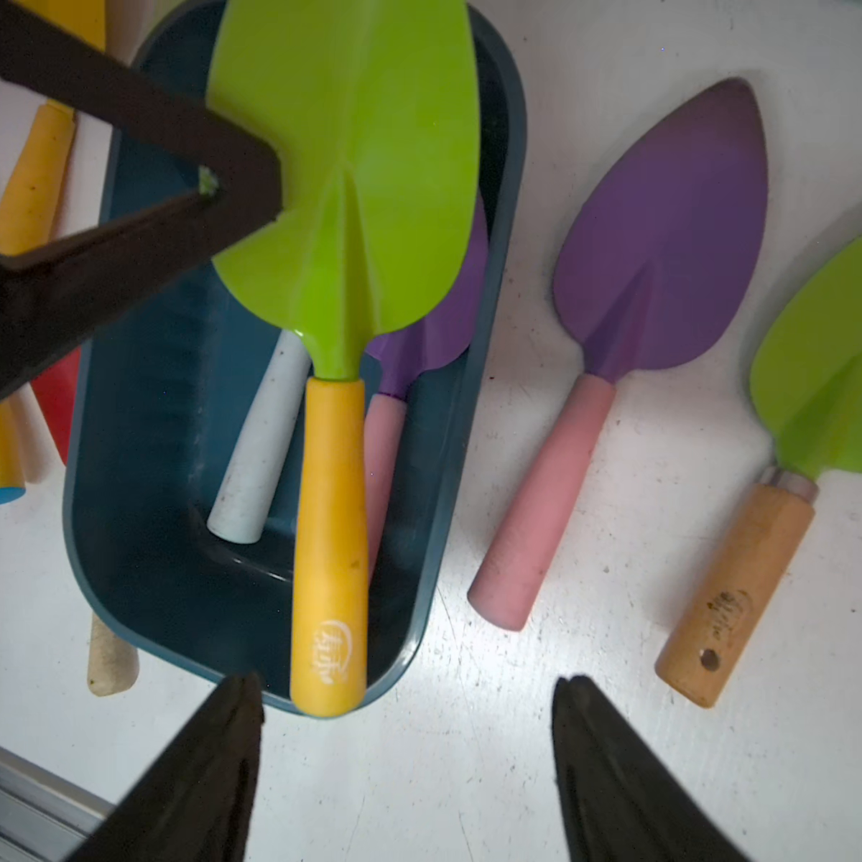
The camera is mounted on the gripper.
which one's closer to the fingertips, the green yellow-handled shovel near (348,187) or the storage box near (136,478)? the green yellow-handled shovel
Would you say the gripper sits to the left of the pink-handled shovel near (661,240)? yes
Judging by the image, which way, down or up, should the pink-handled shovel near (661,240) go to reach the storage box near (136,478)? down
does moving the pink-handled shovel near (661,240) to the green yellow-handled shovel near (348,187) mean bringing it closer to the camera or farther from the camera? closer
